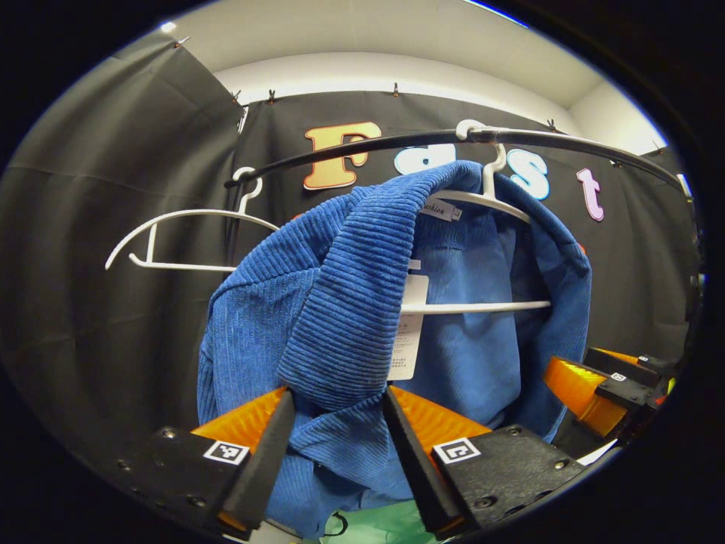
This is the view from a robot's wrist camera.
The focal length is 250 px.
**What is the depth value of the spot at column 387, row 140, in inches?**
8.5 in

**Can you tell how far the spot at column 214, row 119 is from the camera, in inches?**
23.4 in

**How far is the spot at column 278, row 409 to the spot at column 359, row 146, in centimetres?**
27.3 cm

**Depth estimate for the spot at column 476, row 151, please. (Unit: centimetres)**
67.8 cm

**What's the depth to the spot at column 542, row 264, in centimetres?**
19.0 cm

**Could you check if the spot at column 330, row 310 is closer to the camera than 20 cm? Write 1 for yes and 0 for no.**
1

